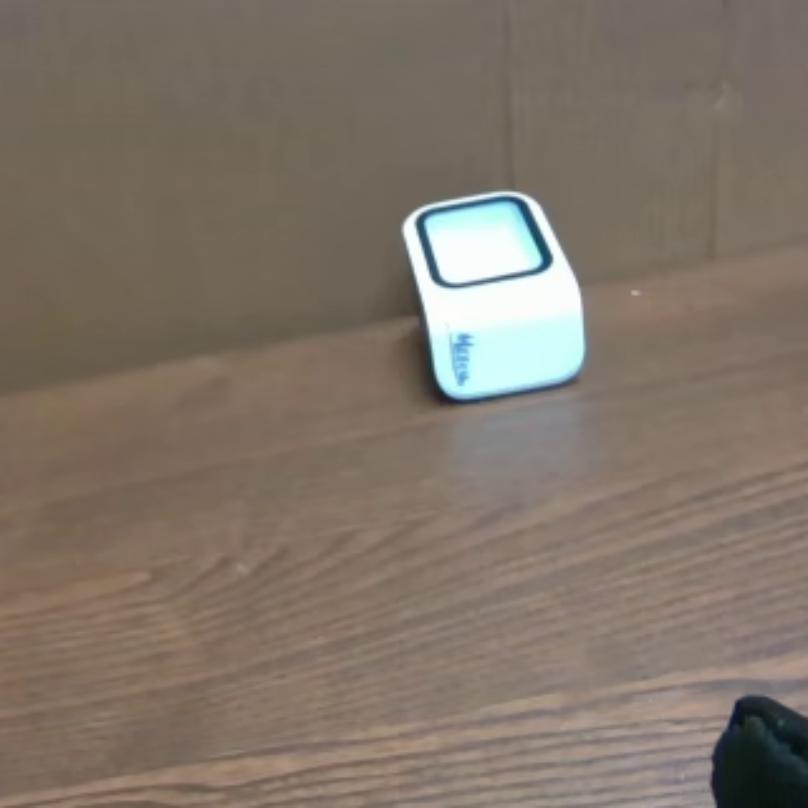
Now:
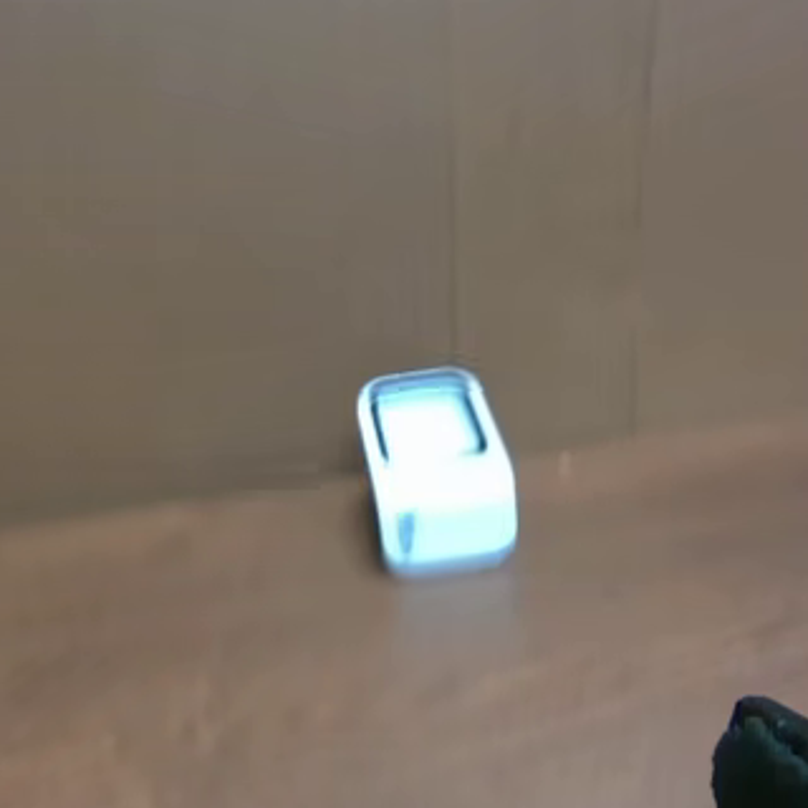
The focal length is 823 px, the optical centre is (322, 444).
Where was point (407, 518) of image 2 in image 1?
[462, 339]
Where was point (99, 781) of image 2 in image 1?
[130, 610]
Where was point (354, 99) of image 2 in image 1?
out of view
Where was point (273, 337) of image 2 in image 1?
[309, 164]
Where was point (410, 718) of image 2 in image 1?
[466, 540]
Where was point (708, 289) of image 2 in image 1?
[803, 86]
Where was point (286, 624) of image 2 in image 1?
[329, 458]
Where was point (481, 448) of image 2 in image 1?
[543, 267]
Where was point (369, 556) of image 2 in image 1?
[419, 391]
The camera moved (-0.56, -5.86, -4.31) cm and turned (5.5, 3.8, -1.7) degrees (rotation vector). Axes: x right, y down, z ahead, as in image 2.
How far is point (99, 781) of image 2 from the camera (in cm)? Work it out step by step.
Same point in image 1: (130, 610)
Lens distortion: small
Without the rotation = (130, 610) rotated by (-5.5, -3.8, 1.7) degrees = (60, 691)
Shift in y = 691 - 781 = -90 px
Pixels from centre = 691 - 444 = 247 px
Depth = (focal length · move down - pixels from centre · move ahead) / shift = (823 · (-5.86) - 247 · (-4.31)) / (-90) = (-4822.78 - (-1064.57)) / (-90) = -3758.21 / (-90) = 41.8 cm
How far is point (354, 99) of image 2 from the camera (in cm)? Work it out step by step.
Same point in image 1: out of view, so can't triangulate
Depth by eye ≈ 56.4 cm
